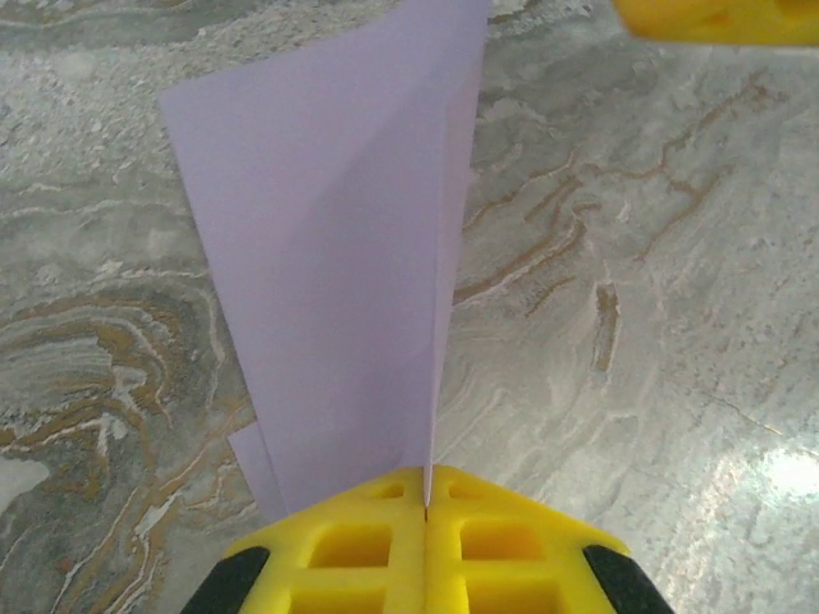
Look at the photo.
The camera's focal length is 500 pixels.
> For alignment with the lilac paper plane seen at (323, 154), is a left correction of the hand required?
Yes
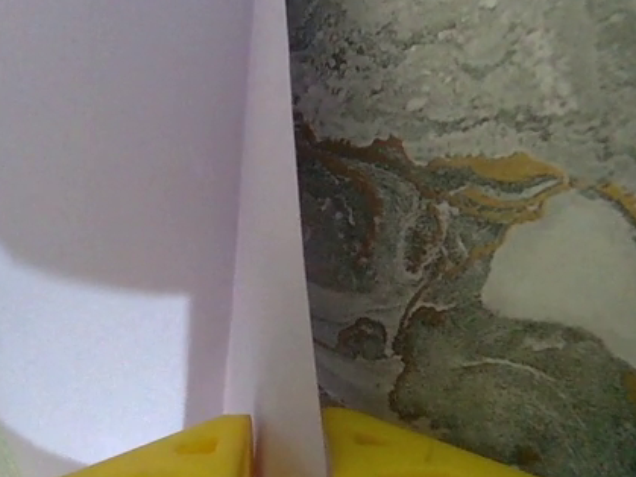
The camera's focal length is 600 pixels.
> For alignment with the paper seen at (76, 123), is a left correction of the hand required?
Yes
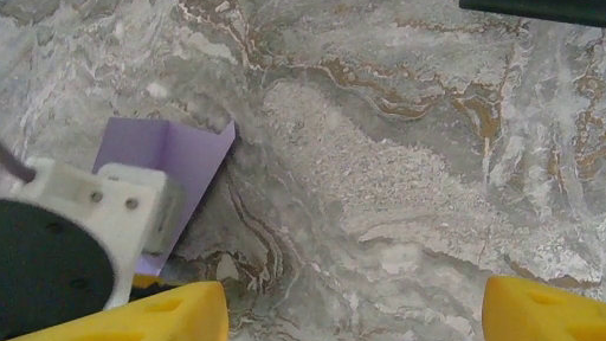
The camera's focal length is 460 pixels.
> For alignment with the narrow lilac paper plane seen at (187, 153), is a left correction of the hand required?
Yes
